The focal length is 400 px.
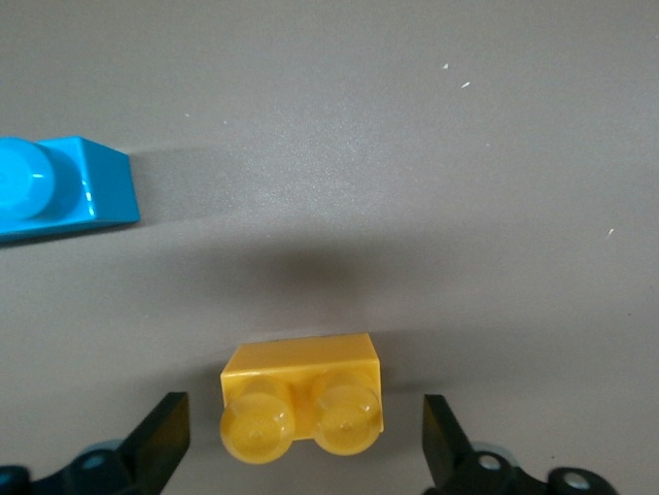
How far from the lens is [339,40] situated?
0.591 ft

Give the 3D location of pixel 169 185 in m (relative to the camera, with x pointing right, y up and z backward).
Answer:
(-0.074, 0.030, -0.181)

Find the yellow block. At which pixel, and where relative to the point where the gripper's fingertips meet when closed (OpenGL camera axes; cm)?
[302,396], offset (-0.1, 0.6, 1.0)

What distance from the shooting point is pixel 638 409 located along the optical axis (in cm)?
20.3

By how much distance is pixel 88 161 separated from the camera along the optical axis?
0.144m

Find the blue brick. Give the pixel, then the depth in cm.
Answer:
(63, 191), 13.3 cm

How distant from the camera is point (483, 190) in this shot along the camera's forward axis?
18.9cm

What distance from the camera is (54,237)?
180mm

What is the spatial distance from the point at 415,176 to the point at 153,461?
0.151 metres

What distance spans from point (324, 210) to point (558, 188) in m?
0.113

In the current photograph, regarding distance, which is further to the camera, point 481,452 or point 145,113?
point 145,113

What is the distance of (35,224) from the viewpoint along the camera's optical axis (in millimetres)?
141

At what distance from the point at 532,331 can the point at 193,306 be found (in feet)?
0.541

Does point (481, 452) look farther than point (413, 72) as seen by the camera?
No

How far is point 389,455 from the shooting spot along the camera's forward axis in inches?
7.75

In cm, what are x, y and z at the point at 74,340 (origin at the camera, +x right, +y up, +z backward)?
(-12.0, -4.1, -18.3)

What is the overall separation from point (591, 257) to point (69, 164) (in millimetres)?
229

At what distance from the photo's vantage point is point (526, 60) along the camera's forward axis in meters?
0.186
